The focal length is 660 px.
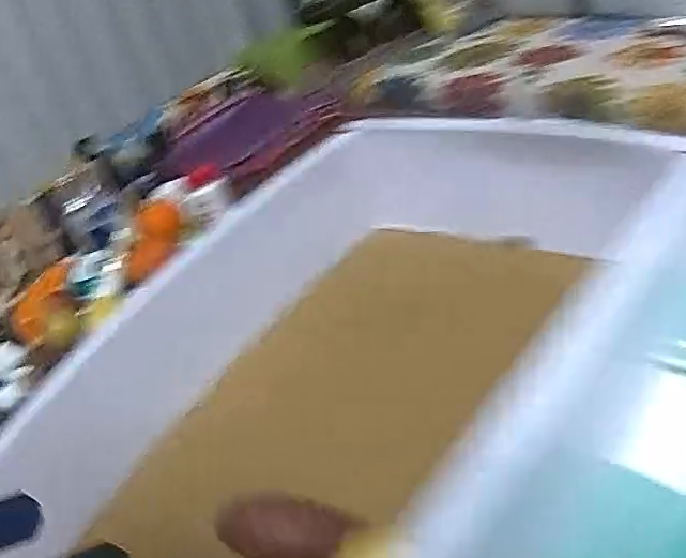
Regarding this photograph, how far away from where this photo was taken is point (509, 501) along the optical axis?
8.71 inches

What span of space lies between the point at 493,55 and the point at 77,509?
1.100 meters

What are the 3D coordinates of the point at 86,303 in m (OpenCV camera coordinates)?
(-0.313, 0.013, 0.764)

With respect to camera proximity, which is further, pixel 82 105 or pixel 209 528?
pixel 82 105

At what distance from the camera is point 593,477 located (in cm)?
30.4

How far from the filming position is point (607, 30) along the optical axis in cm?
118.9

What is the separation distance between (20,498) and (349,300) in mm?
325

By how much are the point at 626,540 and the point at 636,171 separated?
228 millimetres

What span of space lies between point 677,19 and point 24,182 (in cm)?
256.9

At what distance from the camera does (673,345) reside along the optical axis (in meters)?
0.357

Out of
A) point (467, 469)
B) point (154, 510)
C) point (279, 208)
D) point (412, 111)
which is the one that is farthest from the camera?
point (412, 111)

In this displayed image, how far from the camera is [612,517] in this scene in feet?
0.926

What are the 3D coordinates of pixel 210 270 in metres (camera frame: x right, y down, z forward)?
(-0.095, -0.009, 0.470)

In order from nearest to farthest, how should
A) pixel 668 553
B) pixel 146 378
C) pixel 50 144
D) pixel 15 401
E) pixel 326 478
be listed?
pixel 668 553 → pixel 326 478 → pixel 146 378 → pixel 15 401 → pixel 50 144

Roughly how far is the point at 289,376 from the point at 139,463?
0.126m

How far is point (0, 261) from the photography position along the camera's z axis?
3.825 feet

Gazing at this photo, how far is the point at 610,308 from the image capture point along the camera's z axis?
10.26 inches

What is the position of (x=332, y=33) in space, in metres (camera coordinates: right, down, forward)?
(-0.056, -0.612, 1.574)

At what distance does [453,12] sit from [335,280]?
3.540ft

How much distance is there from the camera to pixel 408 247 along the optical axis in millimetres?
543

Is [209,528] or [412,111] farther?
[412,111]

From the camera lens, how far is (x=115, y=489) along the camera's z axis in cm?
43.8

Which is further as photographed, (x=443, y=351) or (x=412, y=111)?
(x=412, y=111)
